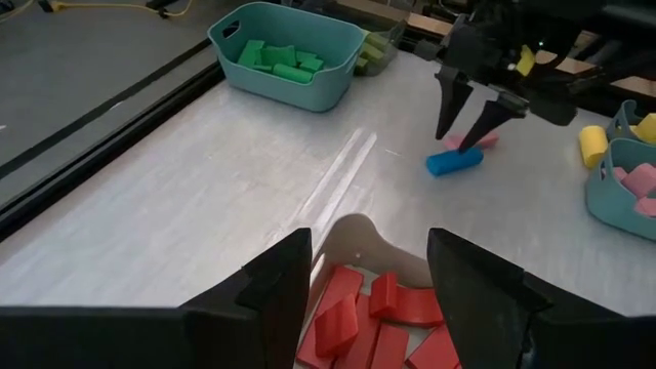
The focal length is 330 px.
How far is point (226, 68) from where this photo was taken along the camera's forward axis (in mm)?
497

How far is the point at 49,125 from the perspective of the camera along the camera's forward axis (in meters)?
1.835

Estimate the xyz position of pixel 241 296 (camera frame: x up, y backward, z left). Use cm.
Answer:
(-2.1, -6.3, 1.7)

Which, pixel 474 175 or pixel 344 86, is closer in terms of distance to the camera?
pixel 474 175

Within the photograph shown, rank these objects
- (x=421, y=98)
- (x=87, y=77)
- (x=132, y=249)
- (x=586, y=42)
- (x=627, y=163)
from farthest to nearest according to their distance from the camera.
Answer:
(x=87, y=77), (x=586, y=42), (x=421, y=98), (x=627, y=163), (x=132, y=249)

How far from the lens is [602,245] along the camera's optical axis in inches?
15.40

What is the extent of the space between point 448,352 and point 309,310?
0.124 m

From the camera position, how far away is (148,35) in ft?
8.358

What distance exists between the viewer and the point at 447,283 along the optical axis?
0.293 ft

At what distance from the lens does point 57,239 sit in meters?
0.338

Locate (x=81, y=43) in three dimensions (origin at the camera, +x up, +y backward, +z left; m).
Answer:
(1.053, -2.392, 1.820)

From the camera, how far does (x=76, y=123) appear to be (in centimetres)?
186.4

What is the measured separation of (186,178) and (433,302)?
31.1 cm

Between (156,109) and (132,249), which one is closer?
(132,249)

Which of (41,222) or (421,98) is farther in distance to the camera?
(421,98)

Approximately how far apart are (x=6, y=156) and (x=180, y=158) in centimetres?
192.1

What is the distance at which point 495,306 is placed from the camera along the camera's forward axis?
6.8 cm

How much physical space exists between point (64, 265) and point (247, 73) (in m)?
0.326

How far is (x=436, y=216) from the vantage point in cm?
39.7

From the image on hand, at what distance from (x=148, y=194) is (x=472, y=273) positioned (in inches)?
15.48

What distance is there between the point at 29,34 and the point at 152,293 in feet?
10.451

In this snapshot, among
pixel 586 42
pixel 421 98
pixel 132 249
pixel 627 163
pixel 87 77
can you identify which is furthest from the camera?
pixel 87 77

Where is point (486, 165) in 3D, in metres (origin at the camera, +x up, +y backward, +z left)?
(0.031, -0.463, -0.217)
